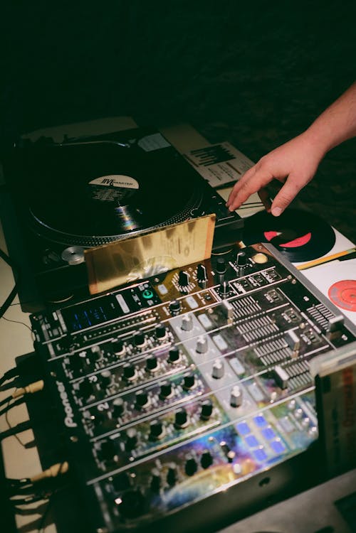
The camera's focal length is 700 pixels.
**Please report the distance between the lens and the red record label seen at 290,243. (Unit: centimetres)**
124.1 centimetres

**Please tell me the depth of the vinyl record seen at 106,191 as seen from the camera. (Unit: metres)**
1.225 metres

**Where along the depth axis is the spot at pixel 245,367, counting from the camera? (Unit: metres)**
0.955 metres

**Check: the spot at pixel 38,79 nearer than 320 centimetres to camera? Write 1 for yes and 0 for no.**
1

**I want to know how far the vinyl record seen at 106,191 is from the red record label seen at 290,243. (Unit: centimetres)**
34.0 centimetres

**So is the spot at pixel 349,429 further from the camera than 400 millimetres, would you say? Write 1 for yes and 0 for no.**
1

